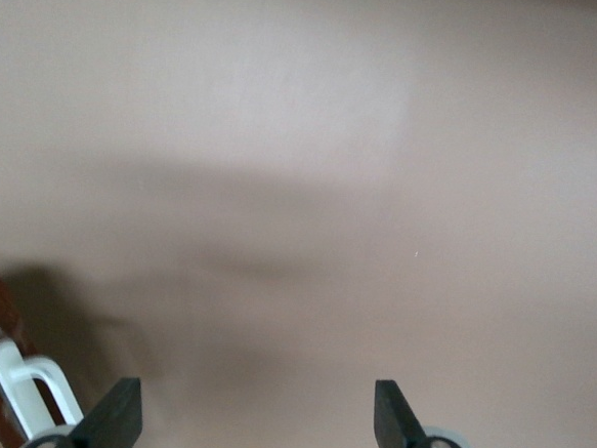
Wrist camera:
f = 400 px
Align with the long white bar handle: left or right?
left

6 cm forward along the gripper axis — would that still leave it short of the long white bar handle?
yes

Before grasping, in my camera's picture, do I need to go up or down to point straight at the long white bar handle?
down

